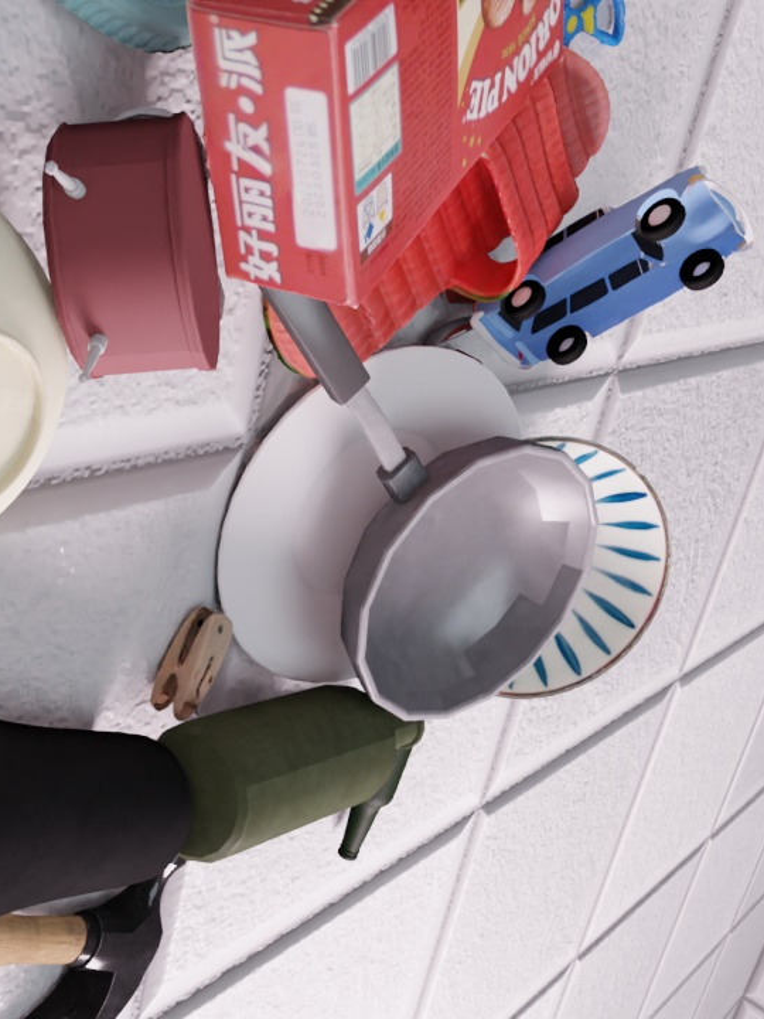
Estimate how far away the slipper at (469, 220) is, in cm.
65.9
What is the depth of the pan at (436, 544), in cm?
68.3
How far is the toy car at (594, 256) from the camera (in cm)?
70.0
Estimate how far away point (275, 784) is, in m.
0.69
